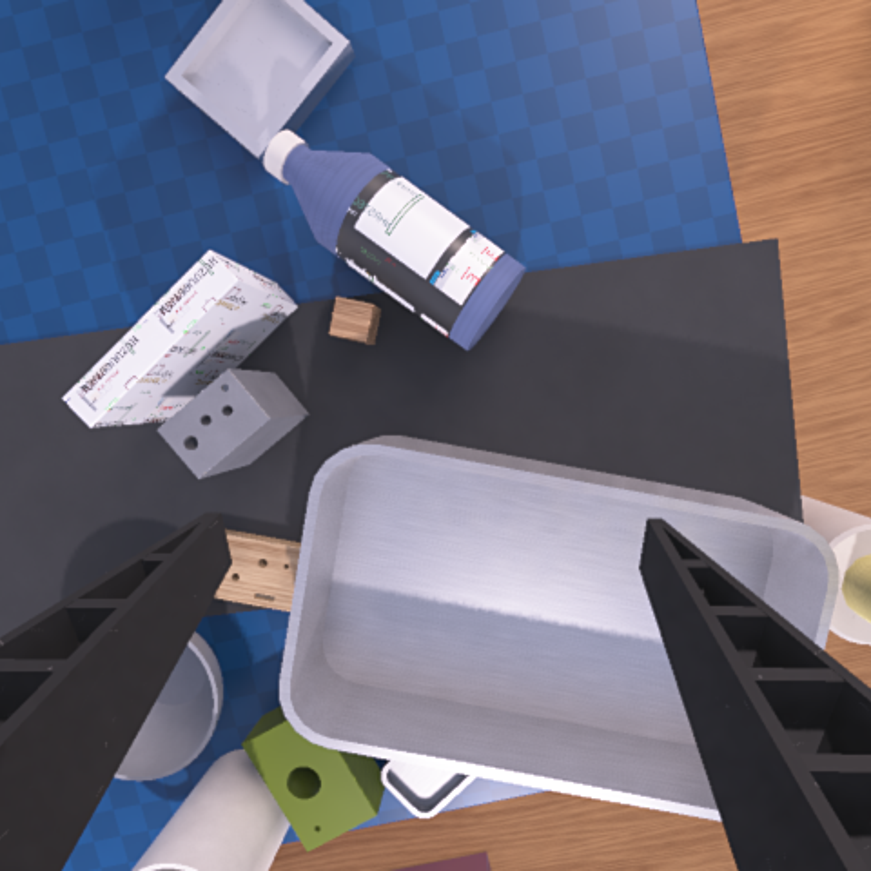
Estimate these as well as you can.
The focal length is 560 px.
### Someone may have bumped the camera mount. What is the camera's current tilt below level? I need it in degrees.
82

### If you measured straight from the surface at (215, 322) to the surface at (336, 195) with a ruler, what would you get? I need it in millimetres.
107

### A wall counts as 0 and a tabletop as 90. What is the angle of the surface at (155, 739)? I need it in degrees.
37

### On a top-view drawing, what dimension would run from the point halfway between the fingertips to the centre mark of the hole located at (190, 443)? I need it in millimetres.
177

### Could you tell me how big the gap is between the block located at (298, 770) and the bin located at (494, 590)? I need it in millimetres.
8

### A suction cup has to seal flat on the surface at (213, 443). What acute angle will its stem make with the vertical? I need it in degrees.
0

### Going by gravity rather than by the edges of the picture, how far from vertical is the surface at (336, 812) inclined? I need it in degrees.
90

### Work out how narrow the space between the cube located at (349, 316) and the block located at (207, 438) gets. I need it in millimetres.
55

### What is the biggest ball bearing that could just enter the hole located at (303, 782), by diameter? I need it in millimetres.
25

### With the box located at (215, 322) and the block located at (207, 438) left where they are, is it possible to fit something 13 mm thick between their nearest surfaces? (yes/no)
Yes

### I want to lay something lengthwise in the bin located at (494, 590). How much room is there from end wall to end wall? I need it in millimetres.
321

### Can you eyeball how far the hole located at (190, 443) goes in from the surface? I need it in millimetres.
11

